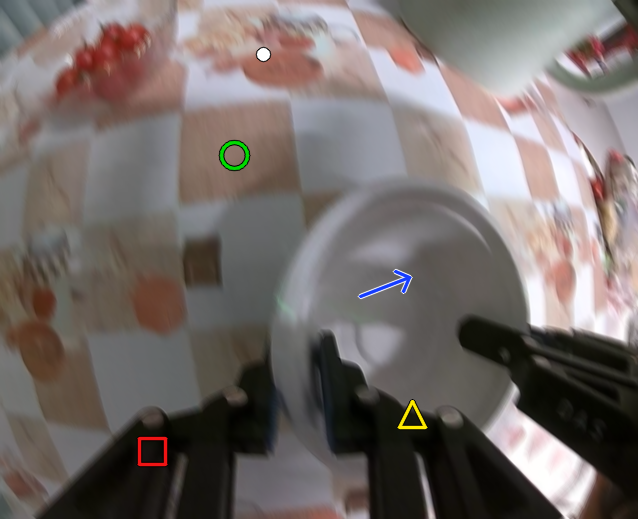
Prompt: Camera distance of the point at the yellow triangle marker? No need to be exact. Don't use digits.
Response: Seventy millimetres

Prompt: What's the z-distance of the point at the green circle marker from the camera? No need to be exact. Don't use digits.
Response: One hundred thirty-four millimetres

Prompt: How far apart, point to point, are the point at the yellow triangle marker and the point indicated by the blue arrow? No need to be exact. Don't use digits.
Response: Eighty-three millimetres

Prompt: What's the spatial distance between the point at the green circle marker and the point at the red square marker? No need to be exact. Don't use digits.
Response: One hundred thirty-six millimetres

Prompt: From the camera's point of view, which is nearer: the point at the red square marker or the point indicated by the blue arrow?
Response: The point at the red square marker

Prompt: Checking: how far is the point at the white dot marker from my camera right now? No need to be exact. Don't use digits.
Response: One hundred forty-six millimetres

